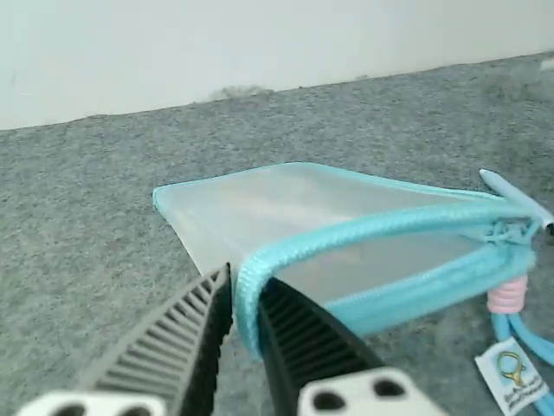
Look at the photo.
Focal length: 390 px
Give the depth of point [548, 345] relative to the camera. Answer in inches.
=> That's 8.1 in.
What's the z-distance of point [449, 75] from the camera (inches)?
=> The camera is 17.5 in from point [449, 75].
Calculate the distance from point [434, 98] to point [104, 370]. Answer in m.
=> About 0.413 m apart.
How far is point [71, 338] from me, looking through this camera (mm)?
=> 231 mm or so.
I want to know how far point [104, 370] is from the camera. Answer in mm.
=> 82 mm or so.
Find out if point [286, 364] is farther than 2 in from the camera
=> Yes
